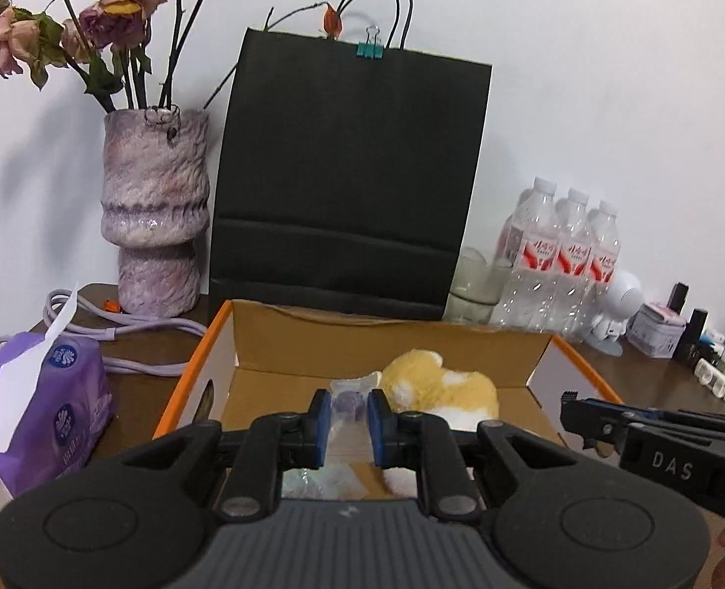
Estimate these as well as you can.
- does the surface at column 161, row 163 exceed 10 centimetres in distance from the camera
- Yes
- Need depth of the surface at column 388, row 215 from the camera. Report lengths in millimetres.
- About 363 millimetres
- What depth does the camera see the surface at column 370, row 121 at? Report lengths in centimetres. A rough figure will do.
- About 33 centimetres
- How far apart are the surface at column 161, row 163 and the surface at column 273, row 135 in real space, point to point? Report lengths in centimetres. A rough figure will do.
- About 12 centimetres
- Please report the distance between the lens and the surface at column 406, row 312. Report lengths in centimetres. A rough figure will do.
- About 40 centimetres
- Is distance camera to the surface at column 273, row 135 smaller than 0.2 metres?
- No
